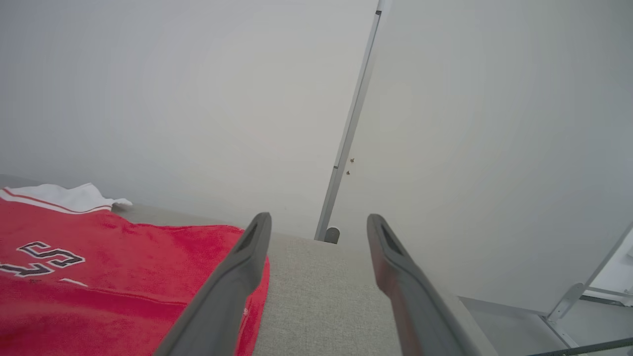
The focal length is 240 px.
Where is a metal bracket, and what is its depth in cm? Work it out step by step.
Position in the image: (572, 295)
Opposite edges: (550, 321), (583, 283)
Apparent size = sqrt((583 - 550)**2 + (321 - 283)**2) = 50 px
Physical size ~ 17.9 cm
Distance = focal length * physical size / apparent size = 240 * 17.9 / 50 = 85.9 cm
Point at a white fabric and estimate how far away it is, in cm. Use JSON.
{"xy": [77, 200], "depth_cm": 38.2}
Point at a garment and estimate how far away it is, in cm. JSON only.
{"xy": [104, 275], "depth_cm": 26.1}
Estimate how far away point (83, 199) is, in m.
0.390
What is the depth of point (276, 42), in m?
0.442
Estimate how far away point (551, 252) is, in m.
0.739
